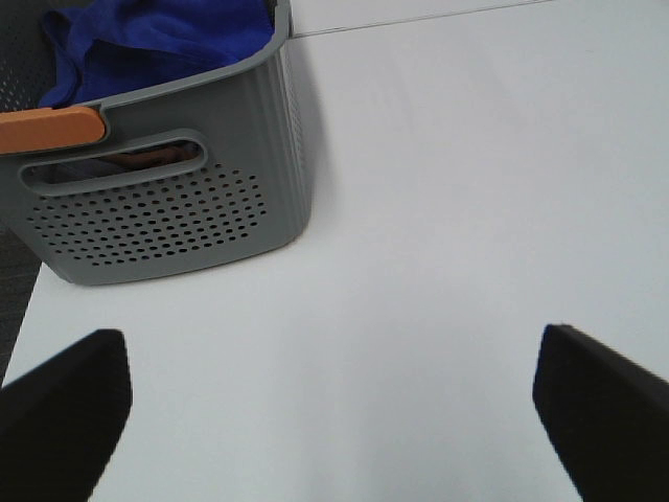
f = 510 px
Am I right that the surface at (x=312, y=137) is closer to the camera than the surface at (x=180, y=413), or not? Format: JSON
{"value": false}
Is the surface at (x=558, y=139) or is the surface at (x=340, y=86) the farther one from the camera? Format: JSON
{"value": "surface at (x=340, y=86)"}
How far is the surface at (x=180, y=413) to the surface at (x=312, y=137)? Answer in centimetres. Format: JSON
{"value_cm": 30.6}
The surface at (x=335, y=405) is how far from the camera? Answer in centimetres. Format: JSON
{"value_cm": 36.3}
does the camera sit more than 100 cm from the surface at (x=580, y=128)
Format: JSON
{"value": false}
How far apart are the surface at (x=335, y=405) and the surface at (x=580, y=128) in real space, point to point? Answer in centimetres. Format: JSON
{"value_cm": 37.0}
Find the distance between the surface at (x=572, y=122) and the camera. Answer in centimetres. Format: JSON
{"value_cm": 52.8}
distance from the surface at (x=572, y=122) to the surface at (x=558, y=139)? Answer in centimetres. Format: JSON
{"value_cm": 3.1}
